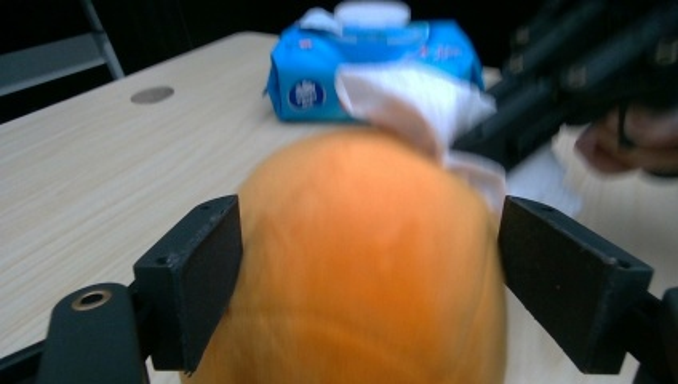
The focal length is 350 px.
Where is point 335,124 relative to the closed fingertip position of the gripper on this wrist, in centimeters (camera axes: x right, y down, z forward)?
(-1.4, -7.5, 23.3)

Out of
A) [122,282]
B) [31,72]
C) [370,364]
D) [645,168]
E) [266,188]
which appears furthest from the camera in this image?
[31,72]

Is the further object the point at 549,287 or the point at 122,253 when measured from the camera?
the point at 122,253

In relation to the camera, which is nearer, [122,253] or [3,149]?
[122,253]

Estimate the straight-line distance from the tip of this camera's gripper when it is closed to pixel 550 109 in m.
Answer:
0.073

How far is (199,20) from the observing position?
1.375 m

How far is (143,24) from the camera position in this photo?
1626 millimetres

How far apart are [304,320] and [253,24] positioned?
54.51 inches

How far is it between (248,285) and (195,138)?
285 millimetres

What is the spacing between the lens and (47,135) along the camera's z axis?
35.2 centimetres

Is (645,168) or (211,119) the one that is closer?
(645,168)

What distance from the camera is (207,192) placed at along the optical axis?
0.891 ft

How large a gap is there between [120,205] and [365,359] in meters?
0.257

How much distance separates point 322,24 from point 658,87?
288mm

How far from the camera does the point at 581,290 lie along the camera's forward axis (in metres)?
0.068

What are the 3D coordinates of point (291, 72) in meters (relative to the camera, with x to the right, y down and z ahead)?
(-0.043, -0.109, 0.316)

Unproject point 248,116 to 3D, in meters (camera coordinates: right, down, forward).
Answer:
(-0.095, -0.081, 0.367)

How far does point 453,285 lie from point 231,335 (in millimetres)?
55

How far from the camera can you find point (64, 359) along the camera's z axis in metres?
0.047

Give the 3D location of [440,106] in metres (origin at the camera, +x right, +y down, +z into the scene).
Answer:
(0.031, -0.026, 0.105)

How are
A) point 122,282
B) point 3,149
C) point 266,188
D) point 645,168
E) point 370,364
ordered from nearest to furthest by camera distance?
point 370,364 < point 266,188 < point 645,168 < point 122,282 < point 3,149

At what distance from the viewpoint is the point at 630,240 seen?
0.221 m

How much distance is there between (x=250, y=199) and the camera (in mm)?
100

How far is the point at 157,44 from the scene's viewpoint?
1.637 metres

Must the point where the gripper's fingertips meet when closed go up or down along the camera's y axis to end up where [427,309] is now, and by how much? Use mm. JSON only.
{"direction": "down", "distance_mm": 19}

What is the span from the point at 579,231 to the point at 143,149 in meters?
0.347

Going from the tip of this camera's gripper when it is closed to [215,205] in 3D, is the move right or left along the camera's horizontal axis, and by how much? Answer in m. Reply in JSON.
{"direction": "left", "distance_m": 0.041}
